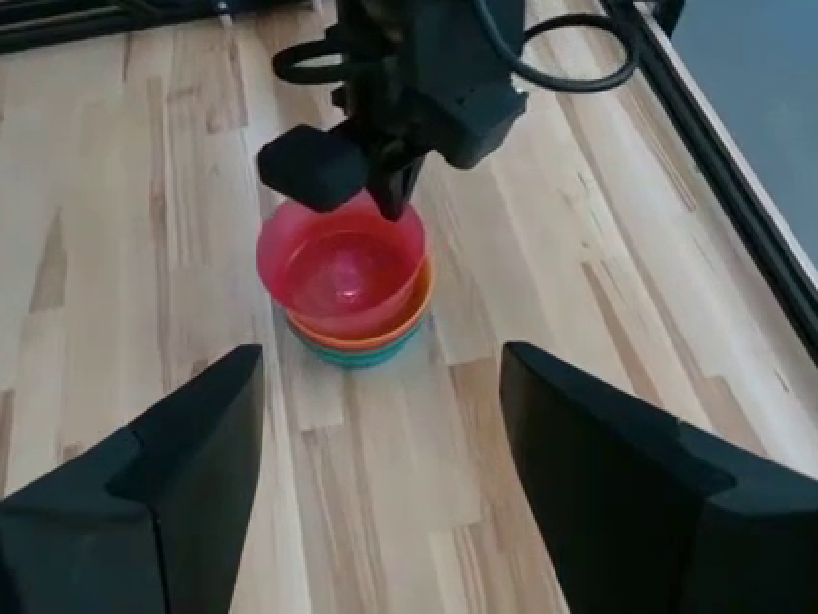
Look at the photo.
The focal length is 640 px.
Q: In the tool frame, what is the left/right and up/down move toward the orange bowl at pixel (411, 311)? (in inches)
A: The gripper should go 2.0 in right and 5.9 in down.
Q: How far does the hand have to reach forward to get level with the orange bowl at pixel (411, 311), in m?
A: 0.341 m or so.
